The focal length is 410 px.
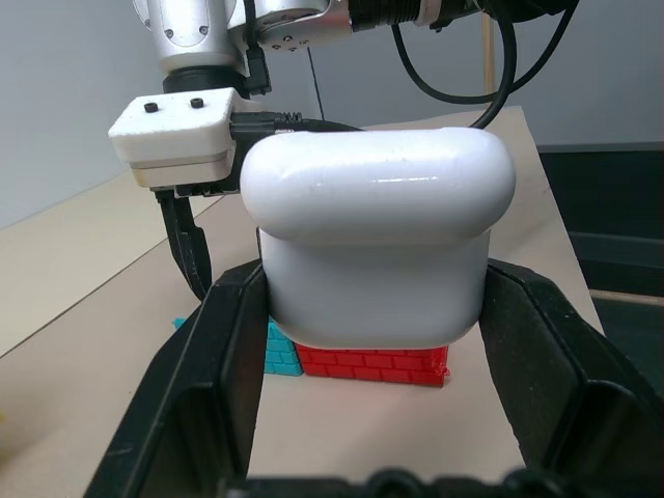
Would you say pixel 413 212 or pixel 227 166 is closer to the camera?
pixel 413 212

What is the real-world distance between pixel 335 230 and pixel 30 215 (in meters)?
0.757

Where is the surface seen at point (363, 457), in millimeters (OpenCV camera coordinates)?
(12, 81, 159)

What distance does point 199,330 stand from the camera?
6.9cm

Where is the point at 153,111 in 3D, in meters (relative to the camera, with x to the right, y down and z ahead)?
(-0.072, -0.056, 0.162)

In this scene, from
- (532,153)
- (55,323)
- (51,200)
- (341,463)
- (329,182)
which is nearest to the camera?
(329,182)

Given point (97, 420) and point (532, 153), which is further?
point (532, 153)

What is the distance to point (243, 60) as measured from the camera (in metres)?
0.234

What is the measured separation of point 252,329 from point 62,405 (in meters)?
0.213

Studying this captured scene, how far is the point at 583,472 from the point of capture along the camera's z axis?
0.209 ft

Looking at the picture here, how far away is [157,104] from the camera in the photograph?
0.538 ft

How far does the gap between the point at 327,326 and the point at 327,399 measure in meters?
0.115

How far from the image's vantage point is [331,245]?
0.084m

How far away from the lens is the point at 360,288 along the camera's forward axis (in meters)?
0.087

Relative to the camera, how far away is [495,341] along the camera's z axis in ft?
0.281

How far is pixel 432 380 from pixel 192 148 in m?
0.143

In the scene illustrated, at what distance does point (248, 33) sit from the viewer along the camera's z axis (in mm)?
227

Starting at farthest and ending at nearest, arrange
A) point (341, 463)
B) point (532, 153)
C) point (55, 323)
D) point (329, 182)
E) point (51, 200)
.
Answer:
point (51, 200), point (532, 153), point (55, 323), point (341, 463), point (329, 182)

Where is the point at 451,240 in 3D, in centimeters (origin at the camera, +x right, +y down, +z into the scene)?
(2.2, -0.2, 7.7)

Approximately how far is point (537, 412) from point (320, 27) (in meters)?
0.248

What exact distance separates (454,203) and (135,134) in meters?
0.130

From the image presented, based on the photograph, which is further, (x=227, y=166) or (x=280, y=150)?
(x=227, y=166)

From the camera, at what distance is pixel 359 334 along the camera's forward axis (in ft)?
0.297
